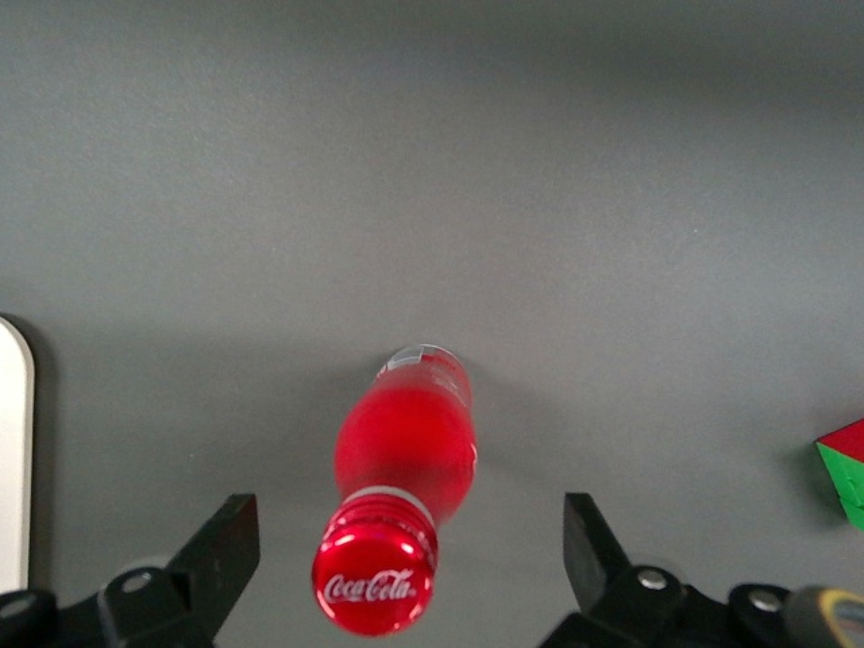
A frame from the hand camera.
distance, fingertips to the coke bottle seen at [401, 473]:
0.9 cm
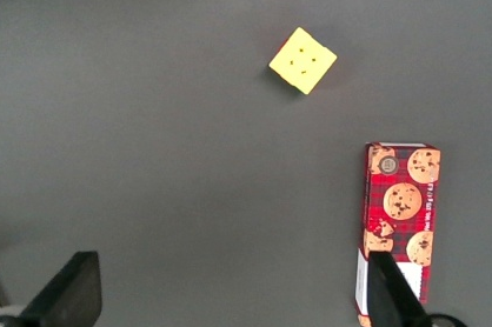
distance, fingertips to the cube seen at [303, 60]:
38.2 cm
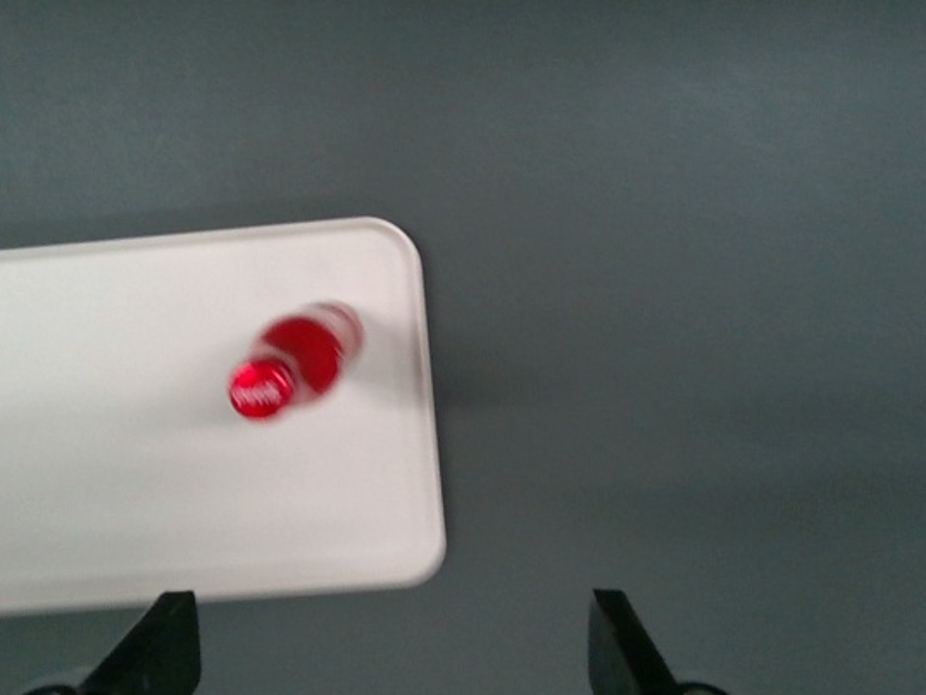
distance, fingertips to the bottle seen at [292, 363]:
18.0 cm
